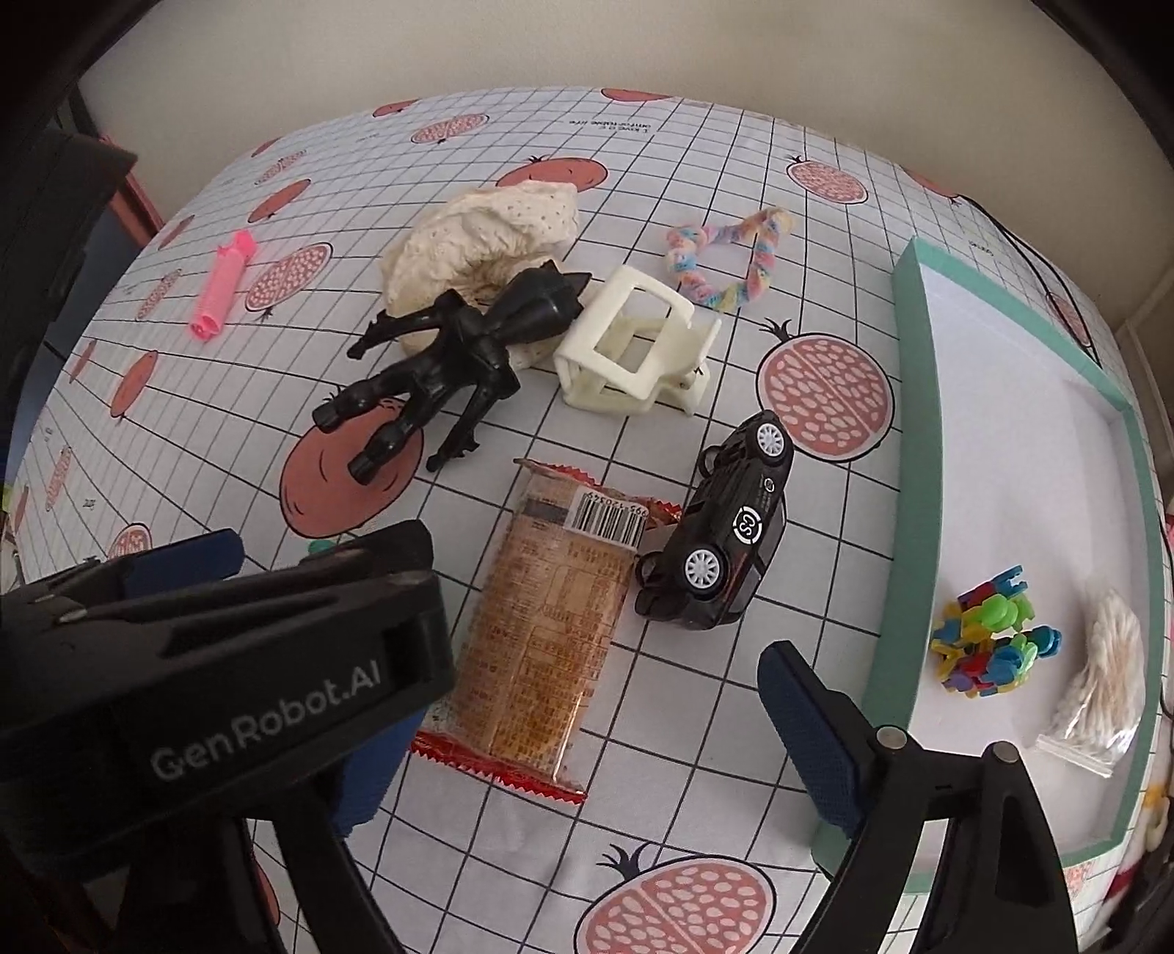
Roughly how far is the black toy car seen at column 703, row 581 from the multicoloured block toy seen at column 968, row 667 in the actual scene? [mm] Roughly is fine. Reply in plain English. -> Approximately 99 millimetres.
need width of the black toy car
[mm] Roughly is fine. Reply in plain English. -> I'd put it at 29 millimetres.
